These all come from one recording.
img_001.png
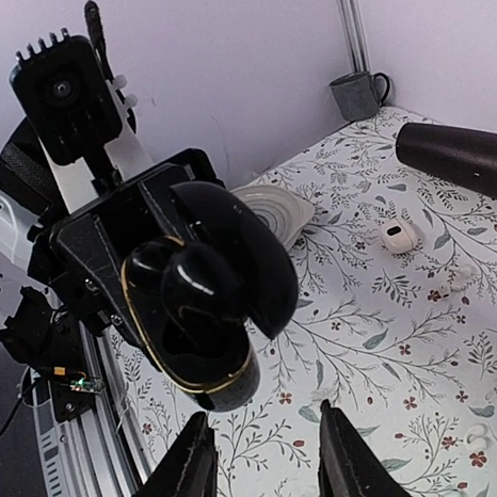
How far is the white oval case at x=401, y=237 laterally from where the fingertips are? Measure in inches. 7.1 right
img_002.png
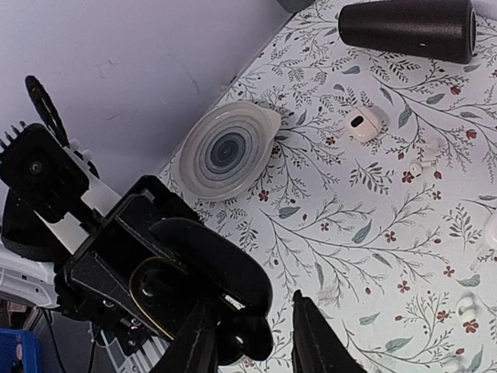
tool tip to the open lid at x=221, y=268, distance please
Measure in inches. 0.8
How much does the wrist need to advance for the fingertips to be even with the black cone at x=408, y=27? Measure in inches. 13.8
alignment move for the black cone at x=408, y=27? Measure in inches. 8.8 right and 3.3 up
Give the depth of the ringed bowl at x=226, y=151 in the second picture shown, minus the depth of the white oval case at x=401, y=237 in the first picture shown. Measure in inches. 3.3
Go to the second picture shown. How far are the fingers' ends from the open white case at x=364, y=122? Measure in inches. 14.0
